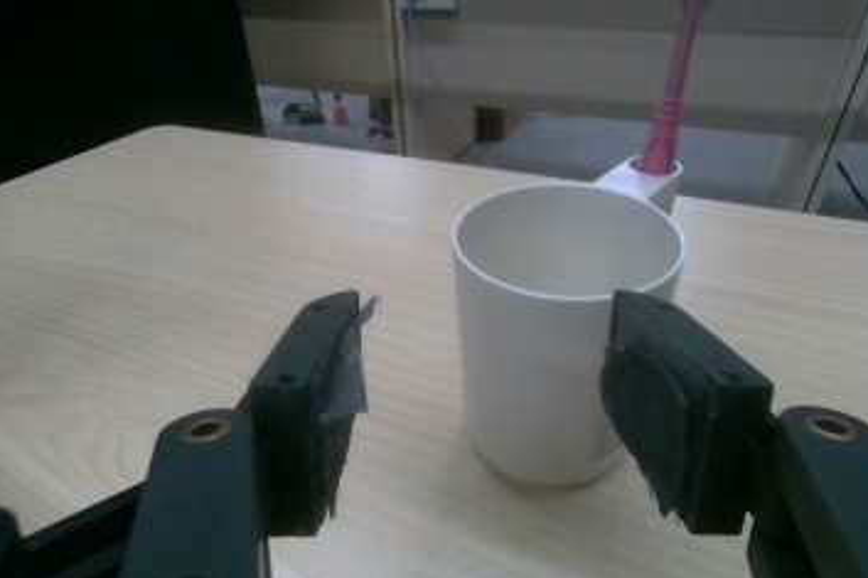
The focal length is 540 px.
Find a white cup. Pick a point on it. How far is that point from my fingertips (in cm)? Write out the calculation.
Where the fingertips would meet: pixel (479, 327), depth ≈ 11.2 cm
White cup: pixel (554, 242), depth ≈ 21.4 cm
Forward = object depth − fingertip depth = 21.4 − 11.2 = 10.2 cm
Right of the fingertips ≈ 3.8 cm
Down from the fingertips ≈ -2.8 cm
Distance = √(forward² + right² + down²) = √(10.2² + 3.8² + (-2.8)²) = 11.2 cm
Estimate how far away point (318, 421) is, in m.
0.073
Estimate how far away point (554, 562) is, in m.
0.188
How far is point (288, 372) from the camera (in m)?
0.073
